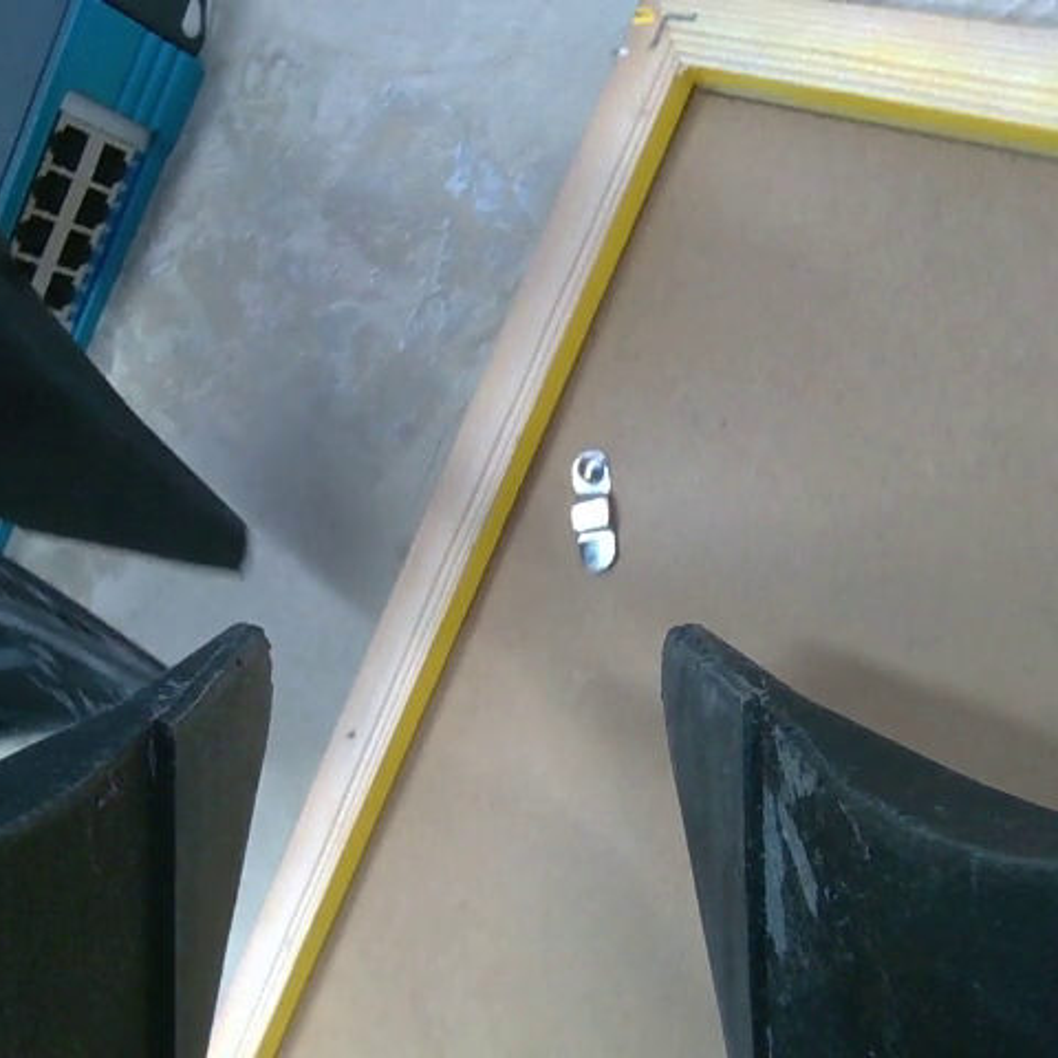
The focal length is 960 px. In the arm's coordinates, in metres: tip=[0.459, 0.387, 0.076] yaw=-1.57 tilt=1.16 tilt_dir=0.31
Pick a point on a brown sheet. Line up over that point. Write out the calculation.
Brown sheet: at (981, 397)
Spot straight below the gripper: (620, 656)
Error right in the image ~ 0.068 m
Error up in the image ~ 0.041 m
Image right, in the arm's axes = (cos(yaw), sin(yaw)) = (cos(-1.57), sin(-1.57)) = (0.001, -1.000)
Image up, in the arm's axes = (-sin(yaw), cos(yaw)) = (1.000, 0.001)
Move = error right * image right + error up * image up = 0.068 * (0.001, -1.000) + 0.041 * (1.000, 0.001) = (0.041, -0.068) m
Target = tip + move = (0.459, 0.387) + (0.041, -0.068) = (0.500, 0.319) m
Distance to move = sqrt(0.041**2 + (-0.068)**2) = 0.079 m
Lined up before the move (within 0.02 m)? 0.079 >= 0.02, so no
